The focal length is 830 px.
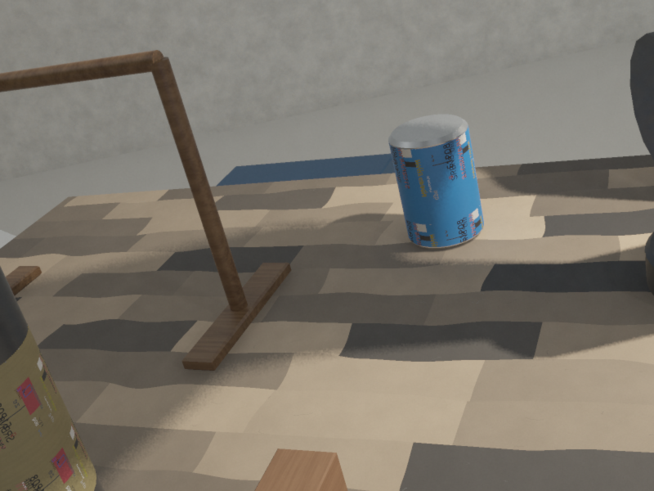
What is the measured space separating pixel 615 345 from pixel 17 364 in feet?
1.32

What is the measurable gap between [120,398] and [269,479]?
0.845 ft

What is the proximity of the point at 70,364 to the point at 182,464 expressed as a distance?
0.21 metres

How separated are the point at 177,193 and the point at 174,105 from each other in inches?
16.97

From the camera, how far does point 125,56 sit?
0.66 metres

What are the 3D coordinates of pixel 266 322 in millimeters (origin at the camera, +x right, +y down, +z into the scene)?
(-53, 69, 740)

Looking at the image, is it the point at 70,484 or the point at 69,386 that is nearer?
the point at 70,484

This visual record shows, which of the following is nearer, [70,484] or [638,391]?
[70,484]

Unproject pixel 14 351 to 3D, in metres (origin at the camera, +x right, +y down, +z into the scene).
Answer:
(-0.175, 0.059, 0.466)

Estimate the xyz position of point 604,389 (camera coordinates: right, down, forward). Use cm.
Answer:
(18.7, 9.7, 55.9)

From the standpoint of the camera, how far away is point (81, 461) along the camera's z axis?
0.52 metres

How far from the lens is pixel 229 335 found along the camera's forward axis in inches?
28.05

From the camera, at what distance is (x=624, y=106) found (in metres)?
2.69

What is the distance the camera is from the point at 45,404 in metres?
0.49

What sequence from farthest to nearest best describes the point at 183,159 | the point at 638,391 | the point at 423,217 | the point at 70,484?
the point at 423,217
the point at 183,159
the point at 638,391
the point at 70,484

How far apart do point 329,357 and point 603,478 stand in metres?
0.24

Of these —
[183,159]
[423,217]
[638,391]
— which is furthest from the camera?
[423,217]

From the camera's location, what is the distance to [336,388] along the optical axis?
0.63 metres

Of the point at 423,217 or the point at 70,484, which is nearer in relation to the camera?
the point at 70,484

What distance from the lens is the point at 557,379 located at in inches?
22.84

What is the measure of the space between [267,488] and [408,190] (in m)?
0.37

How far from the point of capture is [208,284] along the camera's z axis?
0.83m

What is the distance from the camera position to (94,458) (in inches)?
24.51
